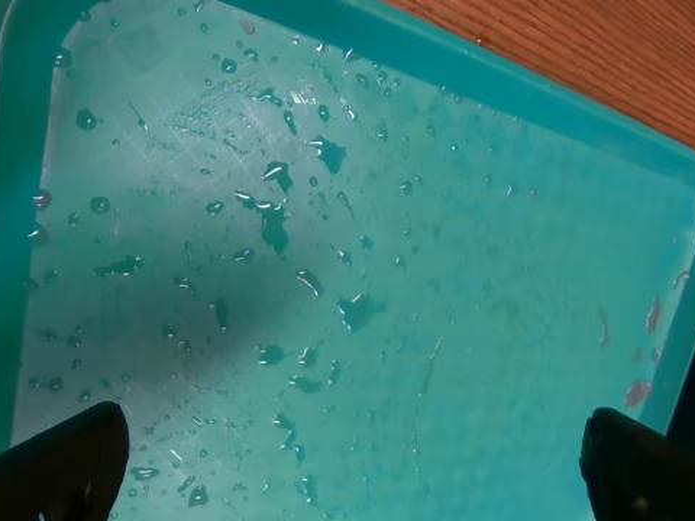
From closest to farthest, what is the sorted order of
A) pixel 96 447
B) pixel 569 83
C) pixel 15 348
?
pixel 96 447, pixel 15 348, pixel 569 83

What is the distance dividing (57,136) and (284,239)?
7.9 cm

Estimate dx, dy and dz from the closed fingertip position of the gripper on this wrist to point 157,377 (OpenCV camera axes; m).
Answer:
(-0.069, 0.008, 0.074)

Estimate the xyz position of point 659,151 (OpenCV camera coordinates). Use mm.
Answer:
(179, -63, 264)

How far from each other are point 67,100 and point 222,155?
0.155ft

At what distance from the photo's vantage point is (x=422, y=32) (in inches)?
6.76

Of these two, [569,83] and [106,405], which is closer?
[106,405]

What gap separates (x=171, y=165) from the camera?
0.511 feet

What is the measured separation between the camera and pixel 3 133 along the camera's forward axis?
12.8 cm

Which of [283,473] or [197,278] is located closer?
[197,278]

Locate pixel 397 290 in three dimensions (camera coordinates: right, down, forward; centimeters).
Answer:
(2.2, 1.3, 21.1)

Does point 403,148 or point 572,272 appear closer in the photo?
point 403,148

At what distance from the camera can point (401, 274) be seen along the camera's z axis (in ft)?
0.69

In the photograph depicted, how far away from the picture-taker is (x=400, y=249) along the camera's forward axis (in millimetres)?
206

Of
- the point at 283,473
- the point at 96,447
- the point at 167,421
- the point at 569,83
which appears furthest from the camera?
the point at 569,83

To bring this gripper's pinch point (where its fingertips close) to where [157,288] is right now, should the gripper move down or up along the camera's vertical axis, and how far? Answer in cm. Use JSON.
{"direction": "up", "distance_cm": 2.4}

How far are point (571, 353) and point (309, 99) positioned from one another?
0.722 ft

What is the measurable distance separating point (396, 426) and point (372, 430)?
0.01 meters

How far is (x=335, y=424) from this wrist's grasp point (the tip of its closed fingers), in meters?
0.12

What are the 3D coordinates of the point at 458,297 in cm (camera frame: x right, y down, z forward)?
(5.4, 1.8, 22.9)

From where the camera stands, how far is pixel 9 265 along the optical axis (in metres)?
0.14

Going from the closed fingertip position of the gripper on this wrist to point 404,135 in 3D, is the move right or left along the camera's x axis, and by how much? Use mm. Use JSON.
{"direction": "right", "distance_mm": 23}

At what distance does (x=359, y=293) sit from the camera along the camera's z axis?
0.660 ft

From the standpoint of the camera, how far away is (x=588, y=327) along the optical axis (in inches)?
11.22

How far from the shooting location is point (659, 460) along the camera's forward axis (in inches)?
2.81

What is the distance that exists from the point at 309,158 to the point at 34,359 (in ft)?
0.37

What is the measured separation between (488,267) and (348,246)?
0.266 feet
